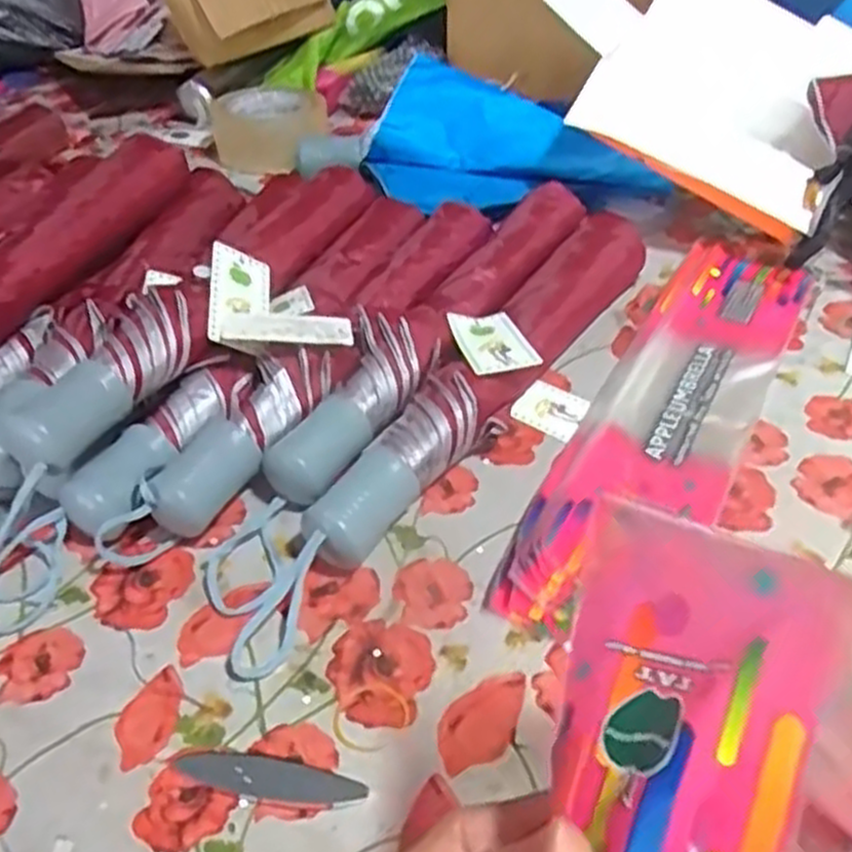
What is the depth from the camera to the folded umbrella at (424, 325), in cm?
53.8
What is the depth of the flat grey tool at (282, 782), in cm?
33.3
